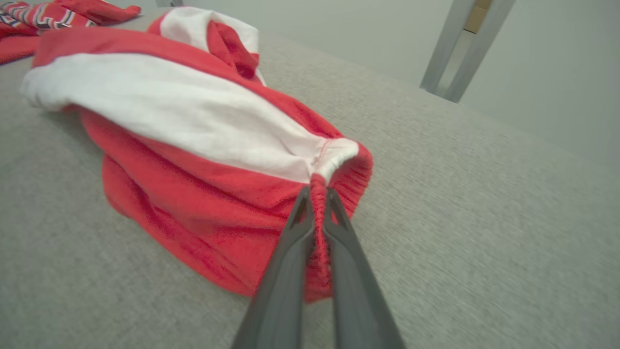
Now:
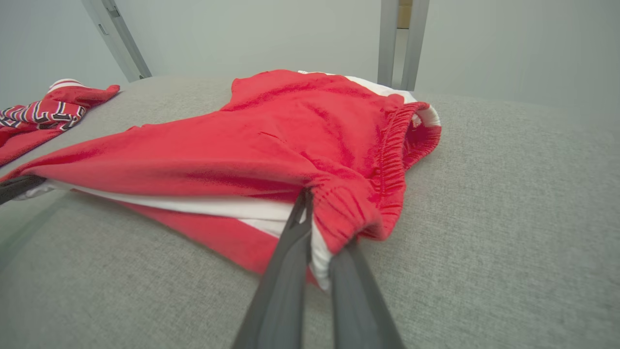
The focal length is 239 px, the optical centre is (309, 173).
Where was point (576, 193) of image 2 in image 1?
out of view
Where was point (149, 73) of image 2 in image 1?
[181, 3]
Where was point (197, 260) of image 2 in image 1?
[162, 266]
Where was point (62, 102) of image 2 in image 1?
[71, 10]
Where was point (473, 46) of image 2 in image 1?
[542, 75]
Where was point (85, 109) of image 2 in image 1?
[95, 26]
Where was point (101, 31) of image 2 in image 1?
out of view
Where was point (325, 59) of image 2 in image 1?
[372, 40]
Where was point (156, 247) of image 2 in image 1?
[117, 231]
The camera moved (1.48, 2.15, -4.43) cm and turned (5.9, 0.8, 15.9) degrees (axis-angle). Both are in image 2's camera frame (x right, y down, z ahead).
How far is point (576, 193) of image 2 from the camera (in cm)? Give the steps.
Same point in image 1: out of view, so can't triangulate
Depth by eye ≈ 16.2 cm
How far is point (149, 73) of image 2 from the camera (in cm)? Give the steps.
Same point in image 1: (181, 3)
Lens distortion: small
Without the rotation = (181, 3) rotated by (-5.9, -0.8, -15.9) degrees = (148, 75)
Disparity in y = 75 − 73 = 2 px, too small to triangulate
Depth by eye ≈ 100.0 cm
